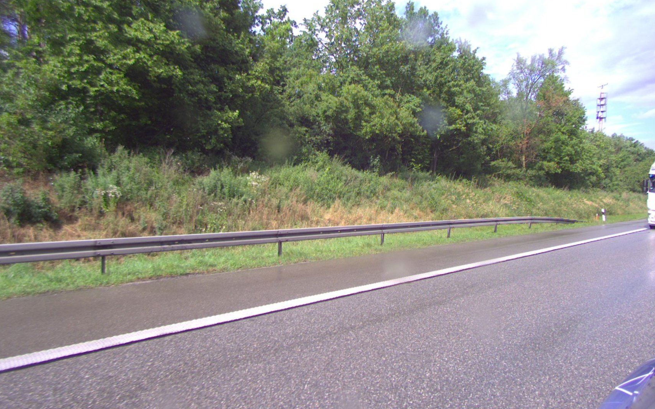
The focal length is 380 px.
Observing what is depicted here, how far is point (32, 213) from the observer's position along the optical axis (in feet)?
29.8

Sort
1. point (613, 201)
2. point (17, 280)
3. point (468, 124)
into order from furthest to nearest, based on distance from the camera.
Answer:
point (613, 201) → point (468, 124) → point (17, 280)

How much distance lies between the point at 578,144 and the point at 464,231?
33.1 m

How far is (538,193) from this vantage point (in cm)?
3143

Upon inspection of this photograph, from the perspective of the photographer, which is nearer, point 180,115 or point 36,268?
point 36,268

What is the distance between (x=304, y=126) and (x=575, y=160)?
3983 centimetres

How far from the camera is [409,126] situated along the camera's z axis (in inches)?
842

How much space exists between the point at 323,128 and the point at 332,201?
433 cm

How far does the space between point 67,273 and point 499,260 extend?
9391mm

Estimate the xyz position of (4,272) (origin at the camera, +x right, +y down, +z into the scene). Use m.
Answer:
(-6.46, 1.31, 7.53)

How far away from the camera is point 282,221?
13917 millimetres

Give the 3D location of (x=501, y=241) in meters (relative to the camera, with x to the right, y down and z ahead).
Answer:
(6.40, 1.31, 14.21)

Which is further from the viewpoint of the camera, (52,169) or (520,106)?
(520,106)

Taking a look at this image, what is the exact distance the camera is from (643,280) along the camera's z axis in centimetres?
733

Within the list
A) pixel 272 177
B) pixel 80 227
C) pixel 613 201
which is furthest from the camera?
pixel 613 201

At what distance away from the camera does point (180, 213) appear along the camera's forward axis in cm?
1110

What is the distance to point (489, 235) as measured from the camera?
1604 centimetres

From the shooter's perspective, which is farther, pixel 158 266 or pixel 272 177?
pixel 272 177

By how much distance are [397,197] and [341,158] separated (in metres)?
4.23

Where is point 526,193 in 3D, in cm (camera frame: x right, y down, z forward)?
(1495, -83, 2898)

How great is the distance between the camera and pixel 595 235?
16627 mm

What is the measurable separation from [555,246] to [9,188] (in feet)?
50.6

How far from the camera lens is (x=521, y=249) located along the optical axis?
11.7 m
